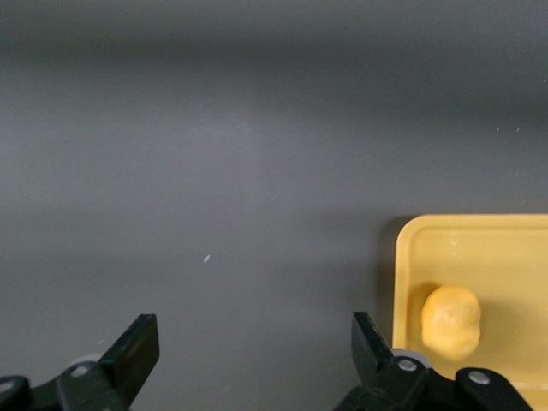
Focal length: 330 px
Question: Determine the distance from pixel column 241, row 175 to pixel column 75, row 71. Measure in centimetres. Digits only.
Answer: 26.7

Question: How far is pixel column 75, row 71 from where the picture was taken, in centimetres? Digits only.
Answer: 44.5

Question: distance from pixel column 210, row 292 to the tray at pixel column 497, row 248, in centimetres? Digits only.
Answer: 38.3

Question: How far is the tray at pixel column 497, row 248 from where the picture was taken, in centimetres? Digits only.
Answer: 41.8

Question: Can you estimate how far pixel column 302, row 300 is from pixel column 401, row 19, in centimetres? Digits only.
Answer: 37.6

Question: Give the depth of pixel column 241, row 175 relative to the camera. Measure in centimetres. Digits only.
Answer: 44.1

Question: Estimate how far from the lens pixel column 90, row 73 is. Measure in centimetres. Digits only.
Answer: 44.3

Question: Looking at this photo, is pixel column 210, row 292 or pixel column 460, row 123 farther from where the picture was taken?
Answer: pixel column 210, row 292

